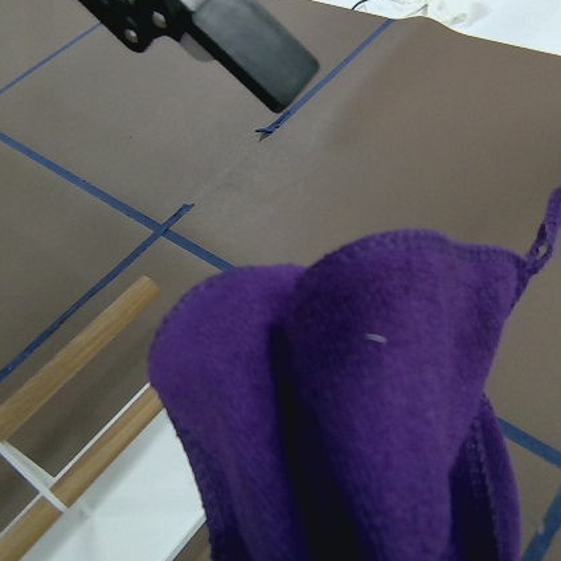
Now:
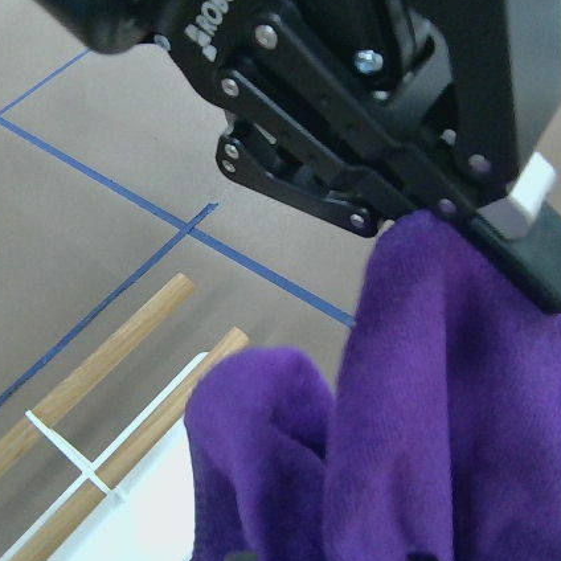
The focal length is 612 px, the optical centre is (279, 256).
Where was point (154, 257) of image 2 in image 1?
[126, 260]
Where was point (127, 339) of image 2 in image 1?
[86, 346]
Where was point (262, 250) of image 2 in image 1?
[238, 253]
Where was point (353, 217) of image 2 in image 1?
moved
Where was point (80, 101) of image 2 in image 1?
[54, 99]
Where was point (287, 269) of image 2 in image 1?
hidden
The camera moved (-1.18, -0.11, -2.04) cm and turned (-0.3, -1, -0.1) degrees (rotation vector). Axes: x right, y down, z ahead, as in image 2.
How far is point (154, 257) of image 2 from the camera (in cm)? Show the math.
Same point in image 1: (126, 260)
Lens distortion: small
With the camera's turn undone = (126, 260) rotated by (0.3, 1, 0.1) degrees = (137, 257)
Parallax in x = 137 − 154 = -17 px
Pixels from centre = 137 − 279 = -142 px
Depth = (focal length × move right − pixels from centre × move ahead) / parallax = (612 × (-1.18) − (-142) × (-2.04)) / (-17) = (-722.16 − 289.68) / (-17) = -1011.84 / (-17) = 59.5 cm
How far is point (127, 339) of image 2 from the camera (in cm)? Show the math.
Same point in image 1: (86, 346)
Lens distortion: small
With the camera's turn undone = (86, 346) rotated by (0.3, 1, 0.1) degrees = (98, 342)
Parallax in x = 98 − 127 = -29 px
Pixels from centre = 98 − 279 = -181 px
Depth = (focal length × move right − pixels from centre × move ahead) / parallax = (612 × (-1.18) − (-181) × (-2.04)) / (-29) = (-722.16 − 369.24) / (-29) = -1091.4 / (-29) = 37.6 cm
